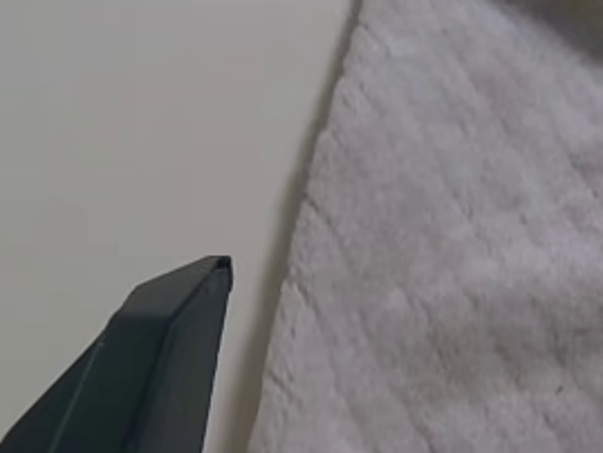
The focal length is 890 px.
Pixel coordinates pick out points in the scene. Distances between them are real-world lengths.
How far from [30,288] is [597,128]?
156mm

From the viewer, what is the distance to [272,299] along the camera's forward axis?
0.724ft

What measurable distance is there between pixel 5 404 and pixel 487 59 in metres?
0.160

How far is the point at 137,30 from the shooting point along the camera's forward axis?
27.6 centimetres

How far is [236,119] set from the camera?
25.5cm

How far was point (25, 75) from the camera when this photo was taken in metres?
0.263

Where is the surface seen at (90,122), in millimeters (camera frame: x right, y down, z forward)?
(-57, -29, 254)

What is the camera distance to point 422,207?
225 millimetres

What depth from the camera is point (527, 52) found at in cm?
26.1

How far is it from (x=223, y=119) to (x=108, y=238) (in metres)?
0.048

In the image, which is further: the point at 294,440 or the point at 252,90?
the point at 252,90

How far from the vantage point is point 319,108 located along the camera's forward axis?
25.7 cm

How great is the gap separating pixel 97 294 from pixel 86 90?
0.223 ft

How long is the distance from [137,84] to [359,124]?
67 millimetres

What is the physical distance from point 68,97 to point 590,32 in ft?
0.507

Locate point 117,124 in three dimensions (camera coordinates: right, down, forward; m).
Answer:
(-0.050, -0.028, 0.253)

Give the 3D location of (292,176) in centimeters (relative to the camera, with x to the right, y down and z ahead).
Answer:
(-0.2, -1.4, 24.3)

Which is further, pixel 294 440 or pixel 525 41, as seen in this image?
pixel 525 41

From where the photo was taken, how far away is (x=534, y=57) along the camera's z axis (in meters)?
0.259

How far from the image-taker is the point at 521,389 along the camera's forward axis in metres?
0.194
